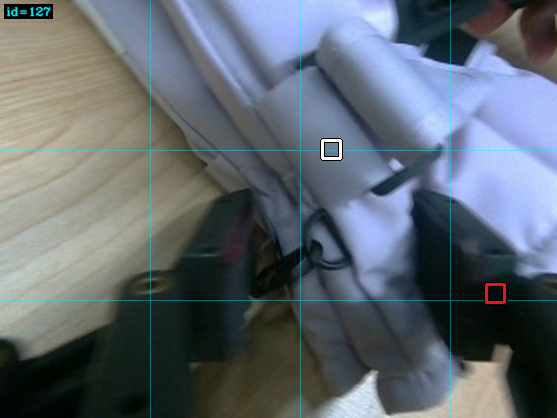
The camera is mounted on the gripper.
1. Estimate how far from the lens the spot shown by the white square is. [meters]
0.080 metres
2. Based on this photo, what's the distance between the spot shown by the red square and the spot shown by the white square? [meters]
0.042 metres
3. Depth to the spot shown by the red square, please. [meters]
0.065 metres
